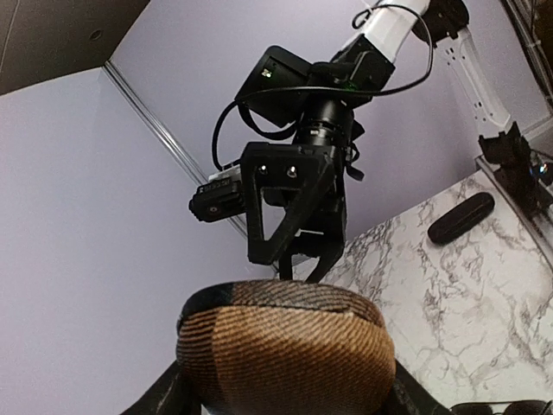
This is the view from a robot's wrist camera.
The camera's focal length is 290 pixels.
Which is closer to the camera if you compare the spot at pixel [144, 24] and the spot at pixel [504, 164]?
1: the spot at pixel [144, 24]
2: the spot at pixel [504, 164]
2
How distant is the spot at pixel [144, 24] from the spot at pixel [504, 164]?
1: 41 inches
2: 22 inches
1
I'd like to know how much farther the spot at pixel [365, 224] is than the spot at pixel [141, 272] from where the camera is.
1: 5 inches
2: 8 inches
2
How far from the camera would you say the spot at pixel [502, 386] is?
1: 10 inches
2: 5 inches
1
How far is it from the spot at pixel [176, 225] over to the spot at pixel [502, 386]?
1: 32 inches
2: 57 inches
1
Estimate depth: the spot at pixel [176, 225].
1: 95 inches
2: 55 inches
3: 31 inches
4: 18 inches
3
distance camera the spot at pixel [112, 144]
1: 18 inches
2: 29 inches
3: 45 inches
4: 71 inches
2
